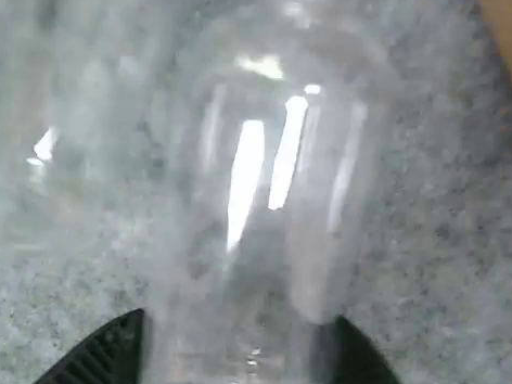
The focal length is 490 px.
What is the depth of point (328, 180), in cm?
11.8
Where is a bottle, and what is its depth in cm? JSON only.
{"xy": [285, 89], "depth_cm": 10.7}
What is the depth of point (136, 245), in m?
0.129
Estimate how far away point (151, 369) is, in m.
0.128
